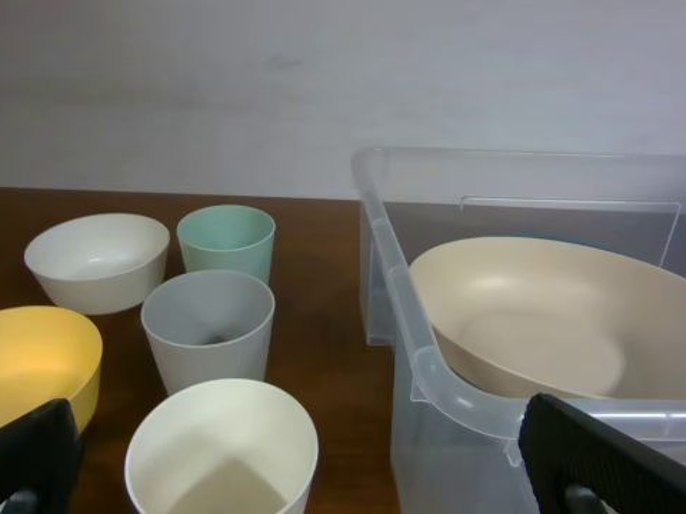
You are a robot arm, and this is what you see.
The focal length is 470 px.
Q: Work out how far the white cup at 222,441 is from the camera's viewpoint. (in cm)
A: 22.6 cm
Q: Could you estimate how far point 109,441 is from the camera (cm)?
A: 27.8 cm
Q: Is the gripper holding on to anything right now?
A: No, its two black fingers are spread wide apart with nothing gripped between them.
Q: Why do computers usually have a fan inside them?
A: The fan moves air to carry heat away from parts like the processor so they don't overheat.
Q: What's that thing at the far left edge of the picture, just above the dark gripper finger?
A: It's a yellow bowl.
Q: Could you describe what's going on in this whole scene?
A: Several plain cups and bowls in white, grey, green and yellow sit on a dark brown wooden surface in front of a pale wall. To the right is a clear plastic bin with a large beige bowl inside, and black gripper fingers reach in from the bottom corners.
